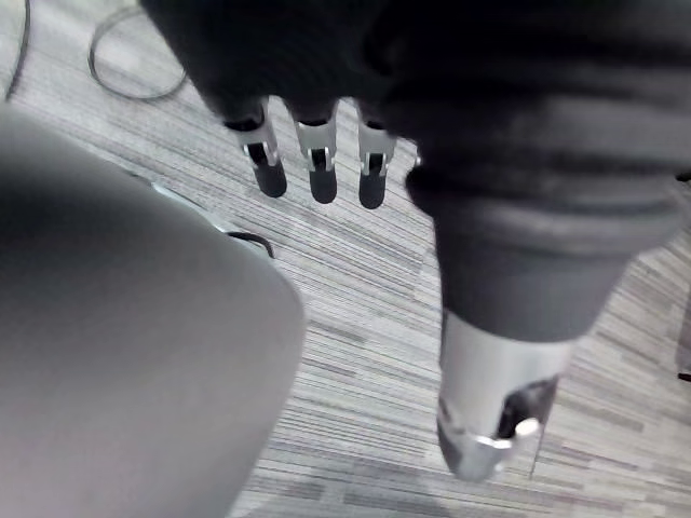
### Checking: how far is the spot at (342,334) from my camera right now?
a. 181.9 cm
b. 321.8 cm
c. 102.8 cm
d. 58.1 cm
d

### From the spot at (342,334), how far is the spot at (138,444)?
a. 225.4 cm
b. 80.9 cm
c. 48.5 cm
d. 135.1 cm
c

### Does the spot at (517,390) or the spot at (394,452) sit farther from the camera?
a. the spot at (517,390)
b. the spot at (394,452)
b

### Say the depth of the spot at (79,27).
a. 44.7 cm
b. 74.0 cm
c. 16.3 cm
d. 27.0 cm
a

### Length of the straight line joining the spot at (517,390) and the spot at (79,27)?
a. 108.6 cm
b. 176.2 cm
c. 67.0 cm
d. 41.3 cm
c

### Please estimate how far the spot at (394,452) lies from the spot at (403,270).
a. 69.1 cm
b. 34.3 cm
b

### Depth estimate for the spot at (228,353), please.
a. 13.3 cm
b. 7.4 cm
a

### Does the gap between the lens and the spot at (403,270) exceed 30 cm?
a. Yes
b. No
a

